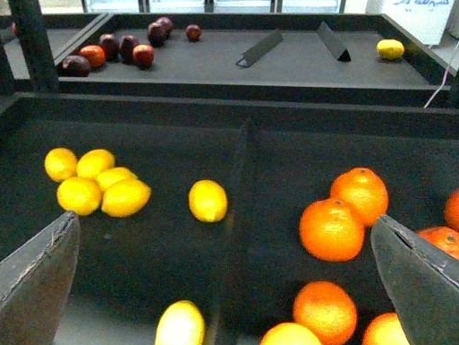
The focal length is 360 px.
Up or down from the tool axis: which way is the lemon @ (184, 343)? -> Down.
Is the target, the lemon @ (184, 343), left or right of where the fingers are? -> Left.
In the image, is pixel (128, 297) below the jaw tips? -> Yes.
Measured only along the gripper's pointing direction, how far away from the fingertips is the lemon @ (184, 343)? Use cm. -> 17.0 centimeters.
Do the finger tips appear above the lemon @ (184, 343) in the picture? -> Yes.
